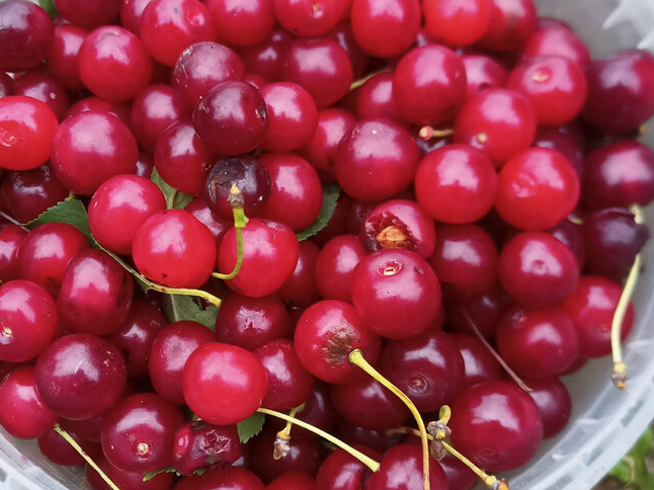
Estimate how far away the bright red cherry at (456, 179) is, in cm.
23.5
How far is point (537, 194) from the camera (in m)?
0.24
